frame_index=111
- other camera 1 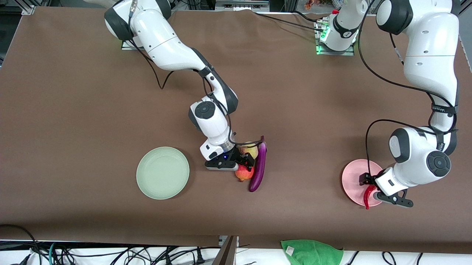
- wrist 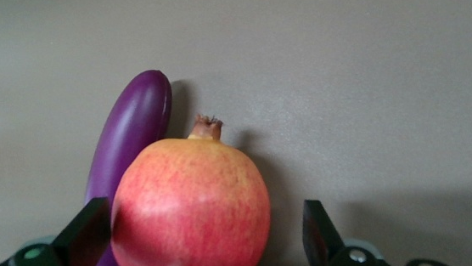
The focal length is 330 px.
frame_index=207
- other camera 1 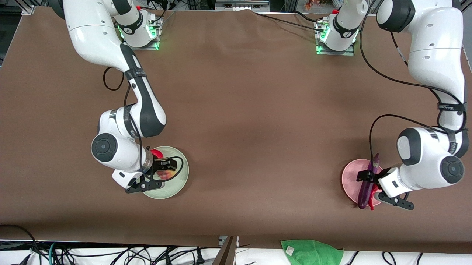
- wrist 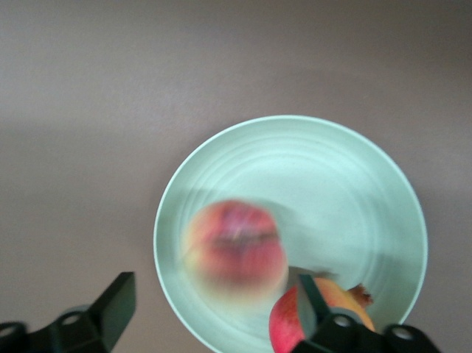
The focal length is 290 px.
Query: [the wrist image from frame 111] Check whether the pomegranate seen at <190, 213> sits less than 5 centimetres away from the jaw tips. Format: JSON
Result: {"answer": true}
